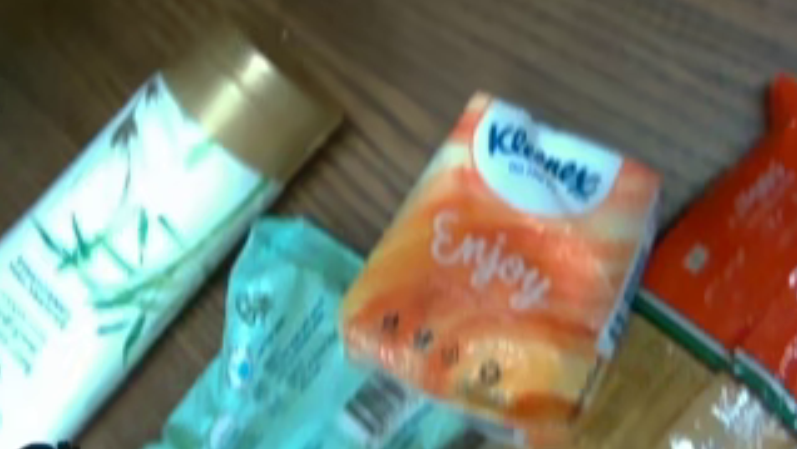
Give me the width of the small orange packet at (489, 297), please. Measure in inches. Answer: ~2.3 in
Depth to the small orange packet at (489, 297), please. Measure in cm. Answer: ~18.9 cm
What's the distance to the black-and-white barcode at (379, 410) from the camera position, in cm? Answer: ~21.0 cm
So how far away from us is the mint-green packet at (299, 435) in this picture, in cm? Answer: ~21.2 cm
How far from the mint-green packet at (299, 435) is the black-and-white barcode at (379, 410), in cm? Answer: ~2.2 cm
